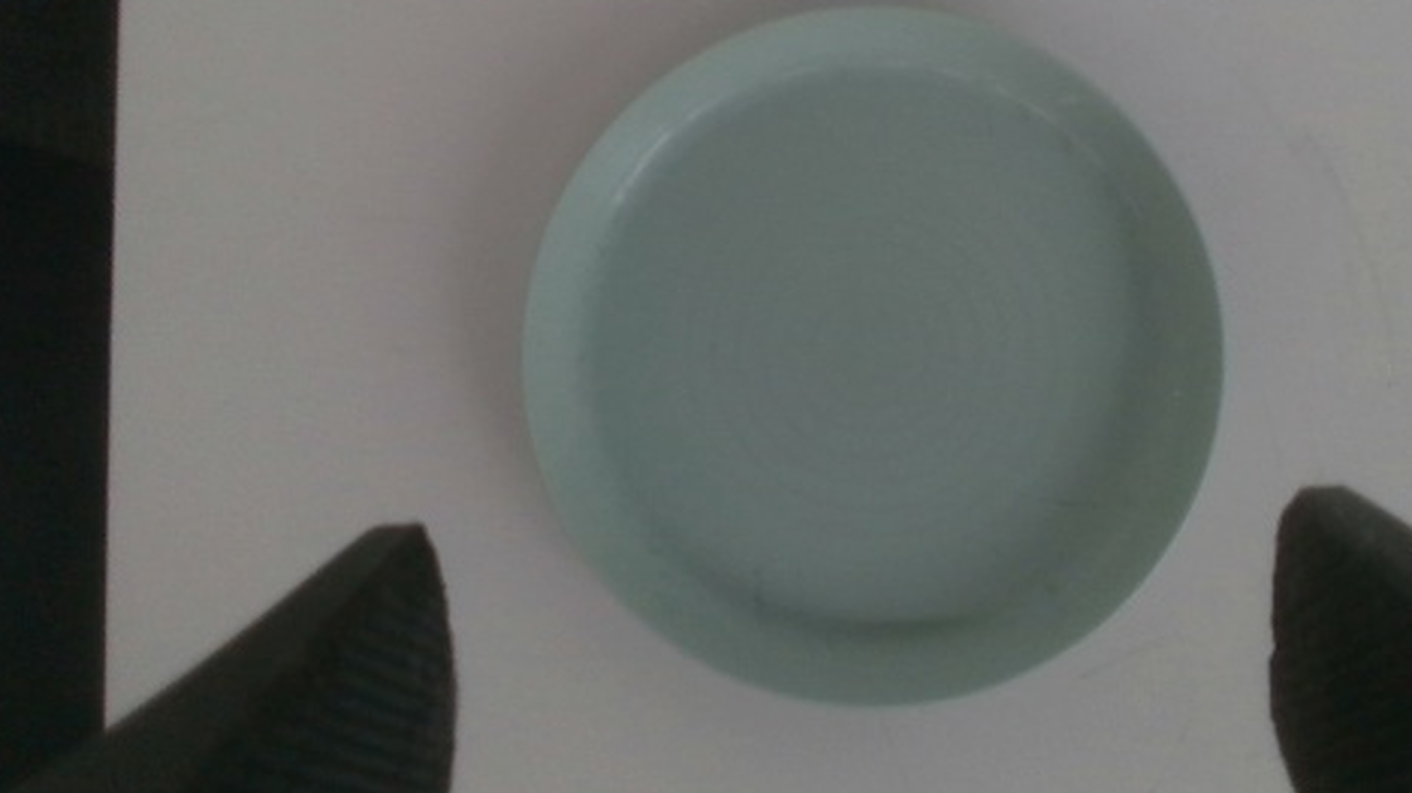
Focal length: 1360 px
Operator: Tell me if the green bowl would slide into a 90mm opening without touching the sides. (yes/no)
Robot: no
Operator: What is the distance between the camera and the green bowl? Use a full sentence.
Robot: In camera coordinates, the green bowl has a depth of 376mm.
